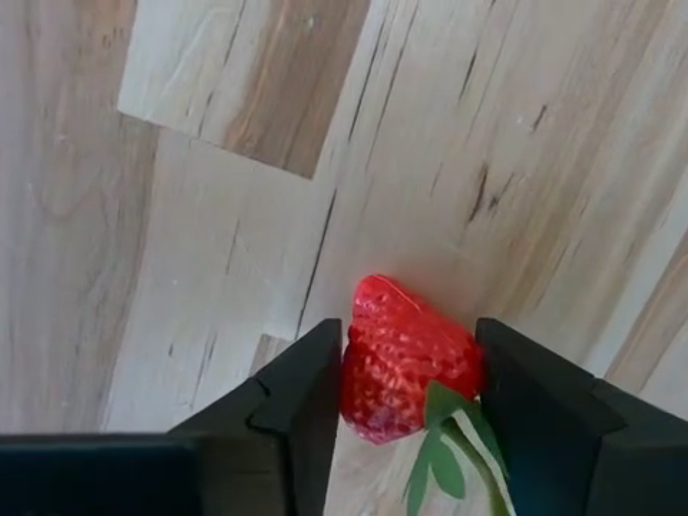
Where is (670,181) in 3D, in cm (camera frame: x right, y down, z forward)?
(7.6, -1.8, 10.3)

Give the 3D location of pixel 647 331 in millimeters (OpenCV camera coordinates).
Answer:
(79, 19, 115)

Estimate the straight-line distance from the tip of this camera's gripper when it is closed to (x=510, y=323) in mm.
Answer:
26

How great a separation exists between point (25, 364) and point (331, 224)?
3.32 inches

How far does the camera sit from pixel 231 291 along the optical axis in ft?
0.369

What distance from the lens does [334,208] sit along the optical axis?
0.107 metres

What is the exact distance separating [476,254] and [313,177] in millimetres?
43

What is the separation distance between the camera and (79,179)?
106mm

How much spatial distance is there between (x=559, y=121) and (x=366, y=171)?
0.045 meters

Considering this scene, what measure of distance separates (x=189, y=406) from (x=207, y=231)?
0.047 m

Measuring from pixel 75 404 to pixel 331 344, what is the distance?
0.076 meters

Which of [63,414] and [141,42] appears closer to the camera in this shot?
[141,42]

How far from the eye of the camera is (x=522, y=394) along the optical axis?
7.8 centimetres

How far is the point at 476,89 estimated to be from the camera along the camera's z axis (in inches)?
3.90

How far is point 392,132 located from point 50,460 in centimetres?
8.5

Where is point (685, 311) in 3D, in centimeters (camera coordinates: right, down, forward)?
(8.8, 1.4, 11.2)

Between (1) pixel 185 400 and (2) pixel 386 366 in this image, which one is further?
(1) pixel 185 400

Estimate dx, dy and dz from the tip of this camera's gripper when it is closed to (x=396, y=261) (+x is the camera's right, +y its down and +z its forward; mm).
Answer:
(-5, -19, 2)

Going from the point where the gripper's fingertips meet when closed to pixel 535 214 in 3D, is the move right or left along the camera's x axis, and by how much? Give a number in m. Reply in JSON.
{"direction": "right", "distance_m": 0.028}

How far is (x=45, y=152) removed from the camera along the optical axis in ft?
0.343

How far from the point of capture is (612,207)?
0.346ft

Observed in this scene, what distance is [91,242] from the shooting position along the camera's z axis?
0.110m

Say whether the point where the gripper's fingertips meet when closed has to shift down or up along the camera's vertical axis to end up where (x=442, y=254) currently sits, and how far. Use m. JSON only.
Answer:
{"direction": "up", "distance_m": 0.021}

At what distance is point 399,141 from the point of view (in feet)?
0.336
